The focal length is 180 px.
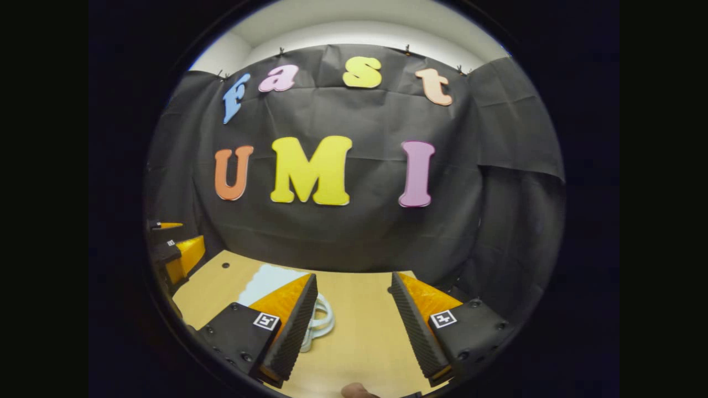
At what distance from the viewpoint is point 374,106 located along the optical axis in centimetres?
68.4

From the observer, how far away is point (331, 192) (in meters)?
0.73

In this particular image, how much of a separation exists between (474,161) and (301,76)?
104.7 cm

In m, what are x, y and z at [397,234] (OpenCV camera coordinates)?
(0.189, 0.163, 0.760)

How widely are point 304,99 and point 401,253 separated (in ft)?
3.17

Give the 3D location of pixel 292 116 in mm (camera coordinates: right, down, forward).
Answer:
(-299, -458, 682)

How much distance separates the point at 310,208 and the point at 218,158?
2.191 ft

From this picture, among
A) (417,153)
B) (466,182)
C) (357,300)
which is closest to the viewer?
(357,300)

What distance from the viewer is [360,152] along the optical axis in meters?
0.70

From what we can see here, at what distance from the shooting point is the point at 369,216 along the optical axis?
0.72m

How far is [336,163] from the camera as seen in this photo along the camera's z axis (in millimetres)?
709

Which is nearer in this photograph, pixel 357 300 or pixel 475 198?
pixel 357 300

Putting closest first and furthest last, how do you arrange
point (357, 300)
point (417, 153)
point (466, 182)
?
point (357, 300), point (417, 153), point (466, 182)

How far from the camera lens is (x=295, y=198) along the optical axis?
0.74 metres

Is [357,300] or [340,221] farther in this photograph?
[340,221]

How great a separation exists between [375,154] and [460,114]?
54.9 cm

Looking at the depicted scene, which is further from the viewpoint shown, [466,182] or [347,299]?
[466,182]

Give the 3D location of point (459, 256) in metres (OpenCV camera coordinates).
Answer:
(0.577, 0.343, 0.800)

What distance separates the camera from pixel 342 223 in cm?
73.7

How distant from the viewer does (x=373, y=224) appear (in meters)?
0.73

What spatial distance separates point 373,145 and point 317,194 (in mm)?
338

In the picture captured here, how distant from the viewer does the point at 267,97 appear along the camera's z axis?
0.66 meters

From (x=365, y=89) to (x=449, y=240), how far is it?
94.6 cm
